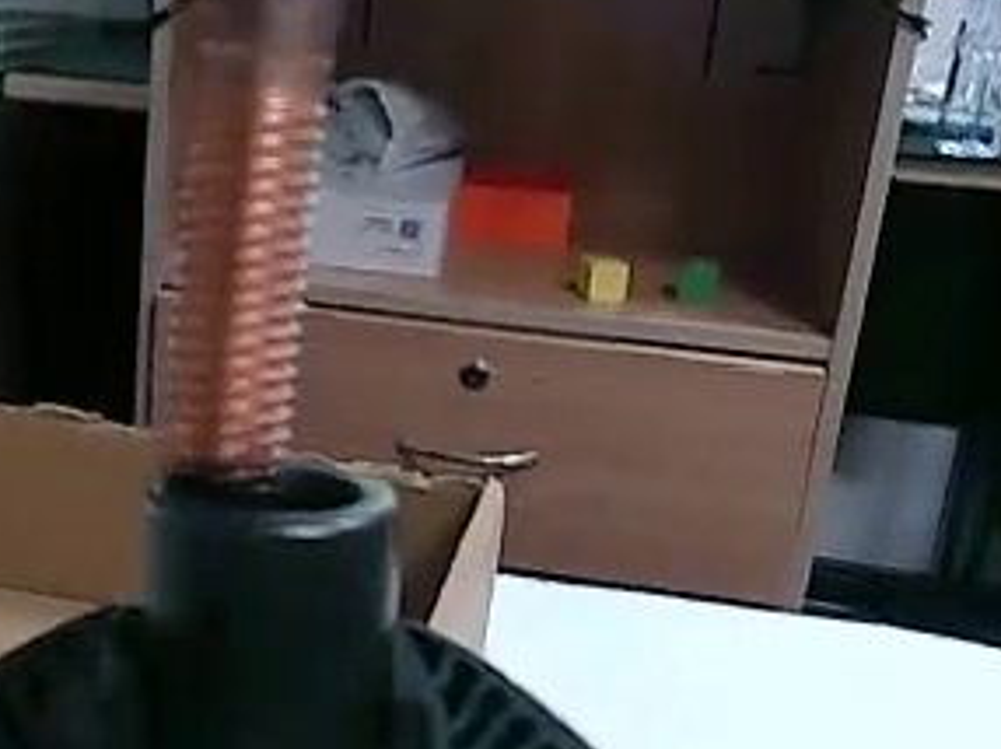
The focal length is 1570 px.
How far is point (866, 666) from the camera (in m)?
0.431
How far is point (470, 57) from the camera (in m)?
1.477
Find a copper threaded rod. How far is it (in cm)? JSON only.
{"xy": [260, 22], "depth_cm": 11.2}
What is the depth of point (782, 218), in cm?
143.4
